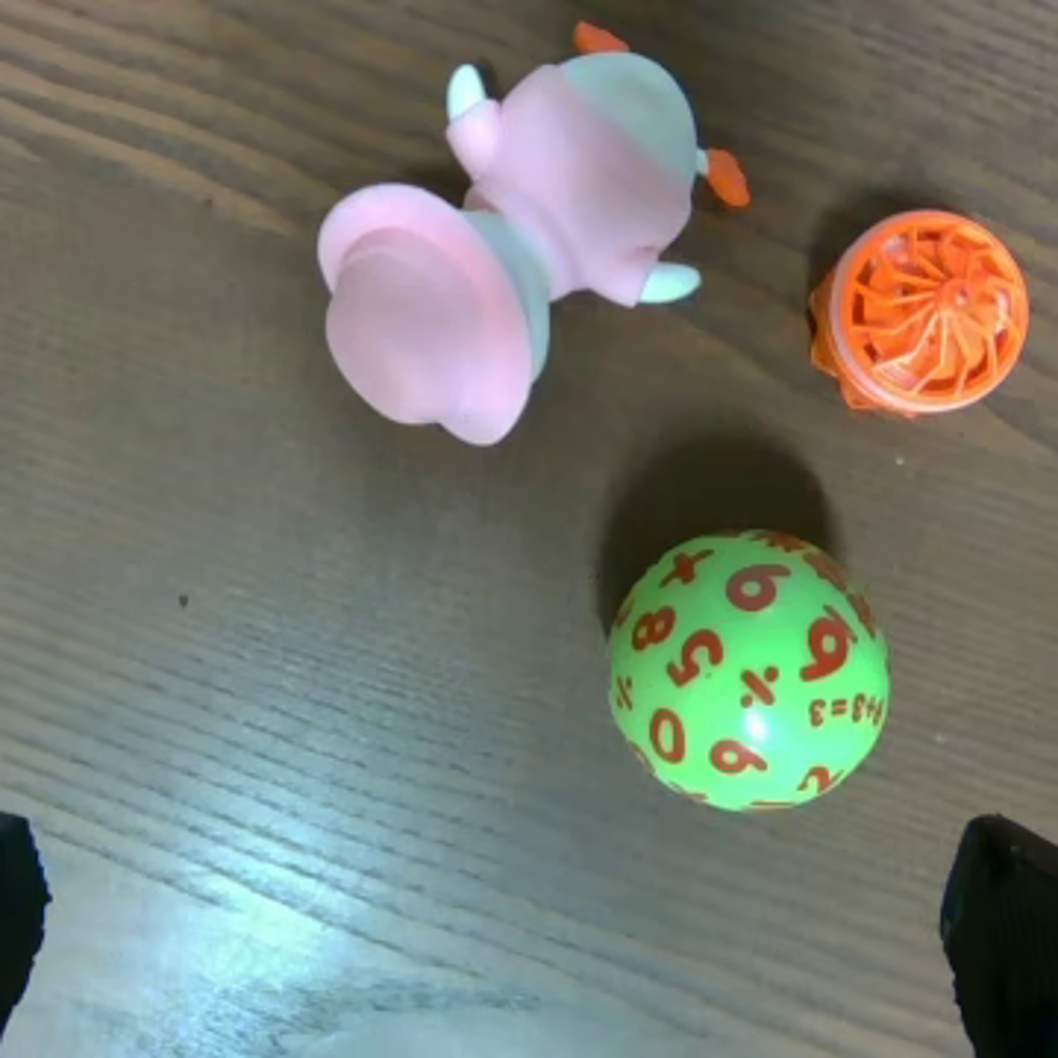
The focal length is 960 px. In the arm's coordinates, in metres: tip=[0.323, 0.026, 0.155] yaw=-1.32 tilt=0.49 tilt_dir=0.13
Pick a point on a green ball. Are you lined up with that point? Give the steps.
Green ball: at (747, 648)
Spot straight below the gripper: (431, 670)
Offset right in the picture ≈ 0.065 m
Offset up in the picture ≈ 0.012 m
Picture right, in the arm's axes = (cos(yaw), sin(yaw)) = (cos(-1.32), sin(-1.32)) = (0.248, -0.969)
Picture up, in the arm's axes = (-sin(yaw), cos(yaw)) = (0.969, 0.248)
Move = offset right × picture right + offset up × picture up = 0.065 × (0.248, -0.969) + 0.012 × (0.969, 0.248) = (0.028, -0.060) m
Goal = tip + move = (0.323, 0.026) + (0.028, -0.060) = (0.351, -0.034) m
Length of the move = √(0.028² + (-0.060)²) = 0.066 m
Lined up (within 0.02 m)? 0.066 ≥ 0.02, so no
